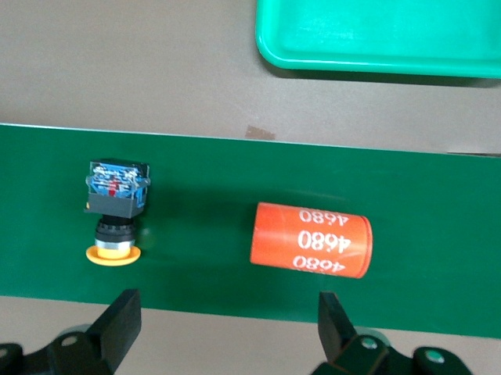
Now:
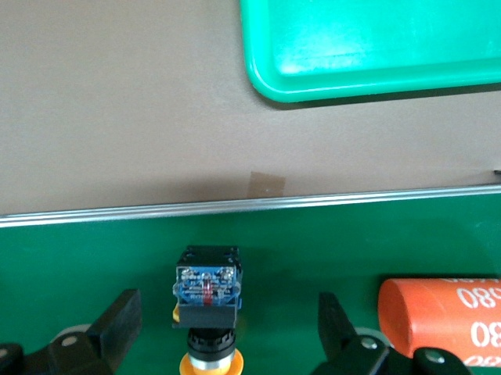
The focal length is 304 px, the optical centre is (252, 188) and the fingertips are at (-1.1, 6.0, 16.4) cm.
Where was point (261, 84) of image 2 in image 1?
[265, 50]
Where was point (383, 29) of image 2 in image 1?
[370, 23]
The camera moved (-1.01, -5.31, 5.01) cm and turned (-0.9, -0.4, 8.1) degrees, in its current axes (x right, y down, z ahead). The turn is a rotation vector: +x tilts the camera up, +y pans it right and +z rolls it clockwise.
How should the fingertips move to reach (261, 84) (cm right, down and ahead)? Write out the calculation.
Match in image 1: (265, 50)
Lens distortion: small
Corrected for the turn = (265, 50) rotated by (0.9, 0.4, -8.1) degrees = (247, 44)
Shift in y = 44 - 84 = -40 px
Pixels from centre = 44 - 188 = -144 px
Depth = (focal length × move down - pixels from centre × move ahead) / shift = (304 × (-5.31) - (-144) × 5.01) / (-40) = (-1614.24 - (-721.44)) / (-40) = -892.8 / (-40) = 22.3 cm
Right of the camera = (x - centre x) × depth / focal length = (261 - 252) × 22.3 / 304 = 0.7 cm
Down from the camera = (y - centre y) × depth / focal length = (84 - 188) × 22.3 / 304 = -7.6 cm
From the fingertips = (right, down, depth) - fingertips = (0.7, -7.6, 22.3) - (-1.1, 6.0, 16.4) = (1.8, -13.6, 5.9) cm
Between the fingers? no
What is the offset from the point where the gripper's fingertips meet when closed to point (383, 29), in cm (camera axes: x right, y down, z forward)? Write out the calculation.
Match in image 1: (370, 23)
Lens distortion: small
Corrected for the turn = (370, 23) rotated by (0.9, 0.4, -8.1) degrees = (348, 1)
Shift in x = 348 - 383 = -35 px
Pixels from centre = 348 - 252 = 96 px
Depth = (focal length × move right - pixels from centre × move ahead) / shift = (304 × (-1.01) - 96 × 5.01) / (-35) = (-307.04 - 480.96) / (-35) = -788 / (-35) = 22.5 cm
Right of the camera ≈ 9.8 cm
Down from the camera ≈ -12.0 cm
From the fingertips = (right, down, depth) - fingertips = (9.8, -12.0, 22.5) - (-1.1, 6.0, 16.4) = (10.9, -18.0, 6.1) cm
Between the fingers? no
